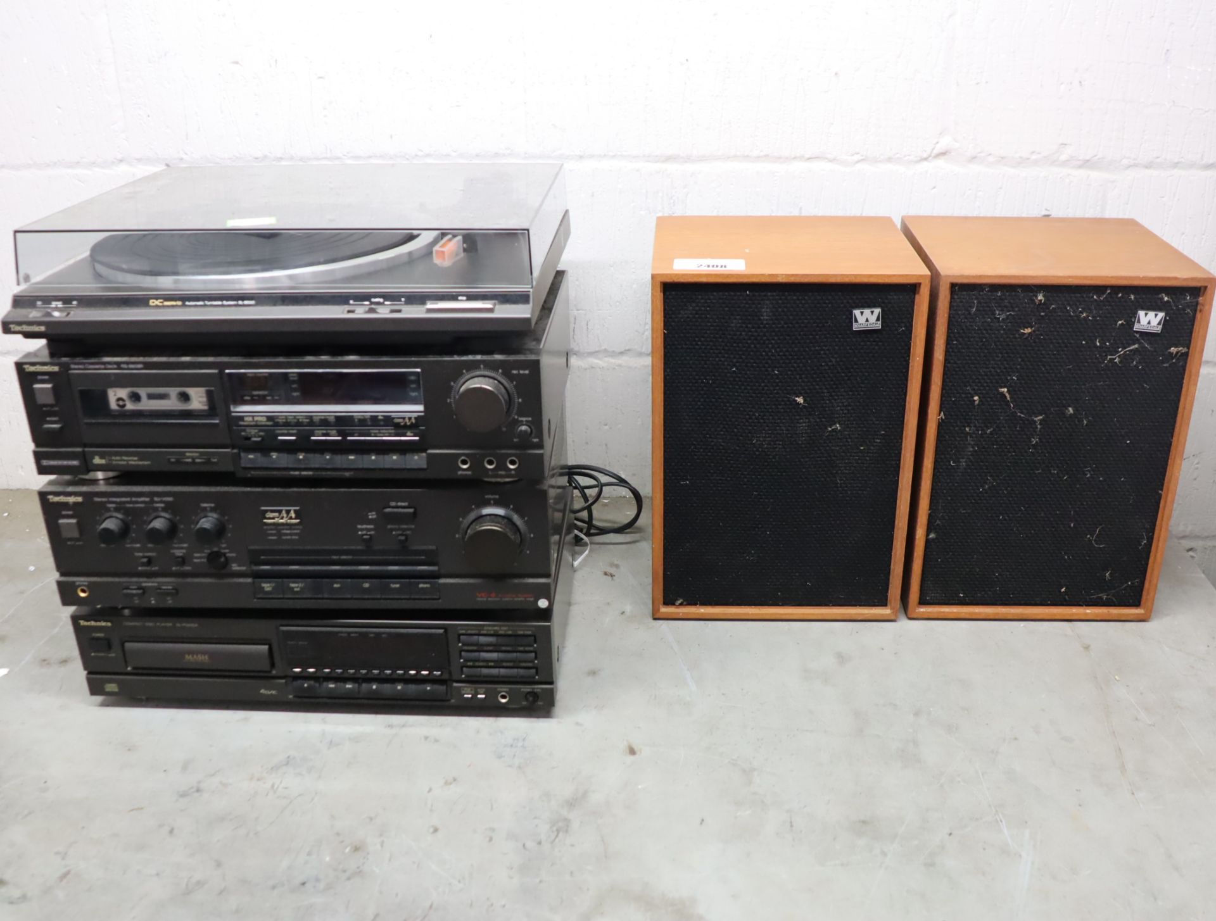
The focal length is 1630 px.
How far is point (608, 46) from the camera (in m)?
1.690
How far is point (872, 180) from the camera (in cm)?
173.5
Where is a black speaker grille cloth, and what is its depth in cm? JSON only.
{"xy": [782, 442], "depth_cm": 153.9}
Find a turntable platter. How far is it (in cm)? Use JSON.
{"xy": [252, 256], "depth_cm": 137.5}
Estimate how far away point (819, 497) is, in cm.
156.3
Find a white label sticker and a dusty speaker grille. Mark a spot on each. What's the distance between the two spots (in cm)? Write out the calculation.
White label sticker: at (709, 265), depth: about 149.0 cm
Dusty speaker grille: at (1053, 442), depth: about 153.2 cm
Gap in the image plane: about 36.5 cm
Depth gap = 153.2 - 149.0 = 4.2 cm
Distance = sqrt(gap in the image plane^2 + depth gap^2) = sqrt(36.5^2 + 4.2^2) = 36.7 cm
